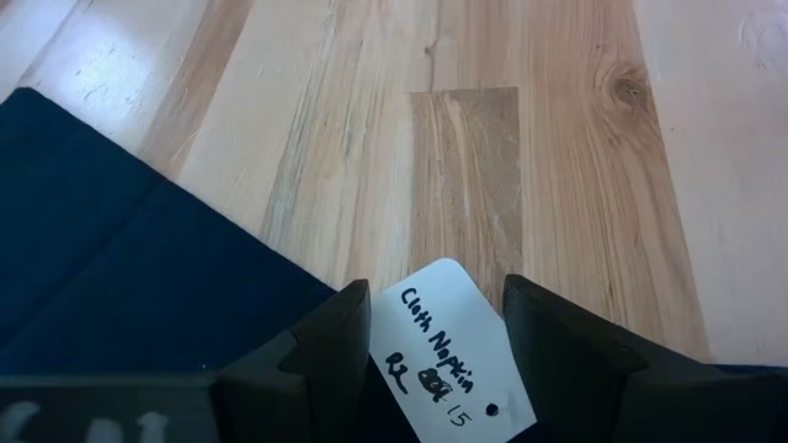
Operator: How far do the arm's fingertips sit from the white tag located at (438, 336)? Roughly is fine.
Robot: About 1 cm from the white tag located at (438, 336).
